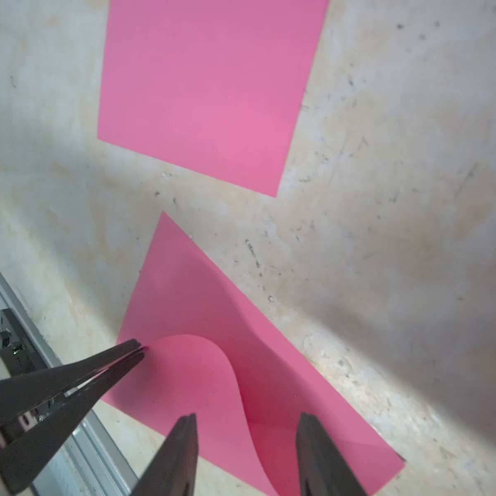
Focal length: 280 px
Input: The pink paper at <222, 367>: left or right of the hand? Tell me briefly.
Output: The pink paper at <222, 367> lies to the gripper's left.
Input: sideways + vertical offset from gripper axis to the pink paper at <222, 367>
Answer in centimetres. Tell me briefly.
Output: Go 1.6 cm left and 3.1 cm down.
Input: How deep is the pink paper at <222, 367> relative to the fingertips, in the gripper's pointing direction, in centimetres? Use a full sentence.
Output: Moving straight along its axis, the tool tip reaches the level of the pink paper at <222, 367> after 5.2 cm.
